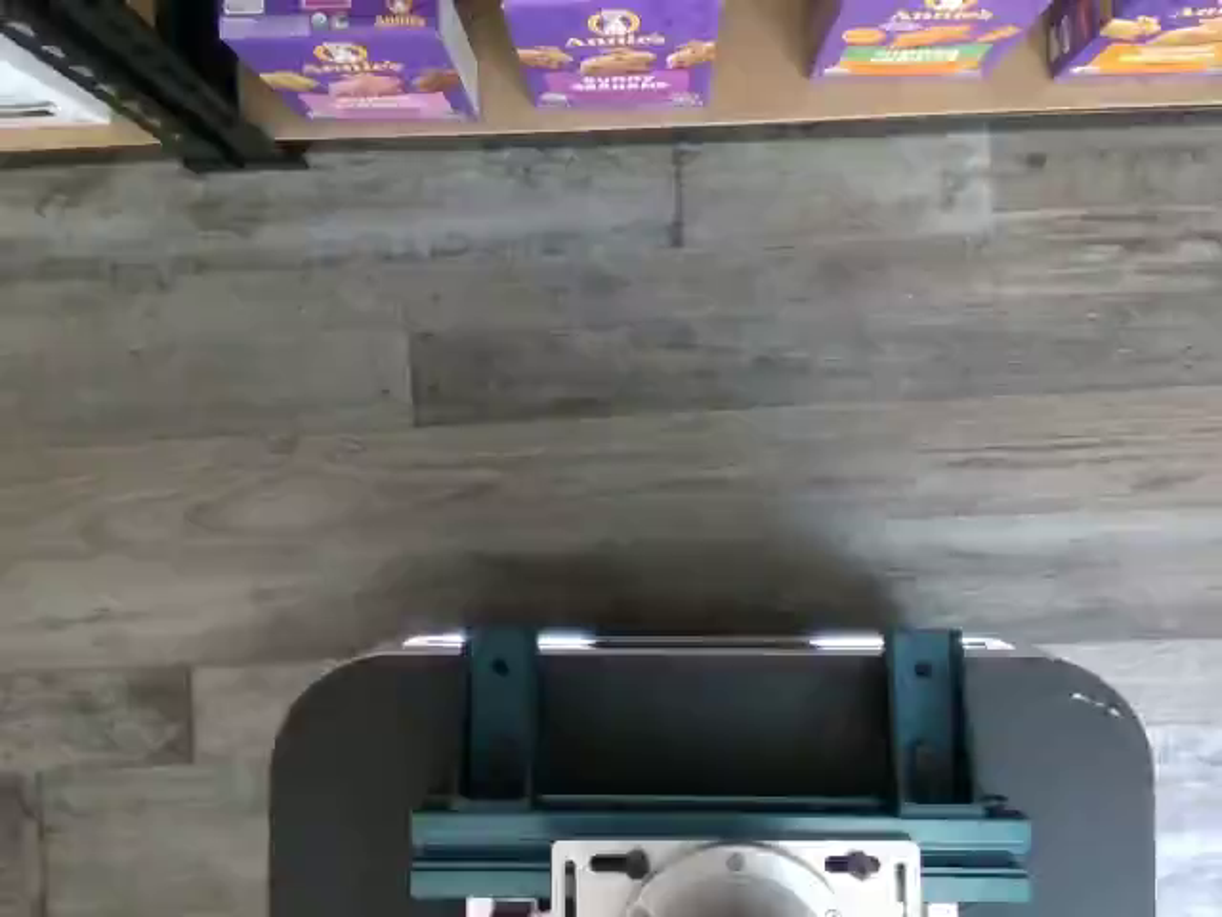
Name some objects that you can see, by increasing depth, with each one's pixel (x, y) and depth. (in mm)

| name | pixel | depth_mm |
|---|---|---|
| purple snack box | [350, 60] | 765 |
| purple snack box | [577, 54] | 800 |

